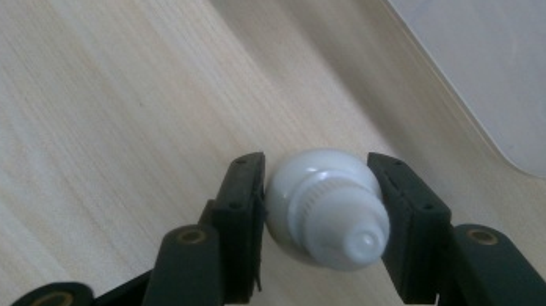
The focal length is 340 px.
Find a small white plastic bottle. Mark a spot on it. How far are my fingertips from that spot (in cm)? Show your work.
Where the fingertips would meet: pixel (310, 183), depth ≈ 11.2 cm
Small white plastic bottle: pixel (328, 223), depth ≈ 7.4 cm
Forward = object depth − fingertip depth = 7.4 − 11.2 = -3.8 cm
Right of the fingertips ≈ 0.1 cm
Down from the fingertips ≈ 0.6 cm
Total distance = √(forward² + right² + down²) = √((-3.8)² + 0.1² + 0.6²) = 3.8 cm
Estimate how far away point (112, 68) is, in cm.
12.9
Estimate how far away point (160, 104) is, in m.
0.13
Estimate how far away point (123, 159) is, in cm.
13.0
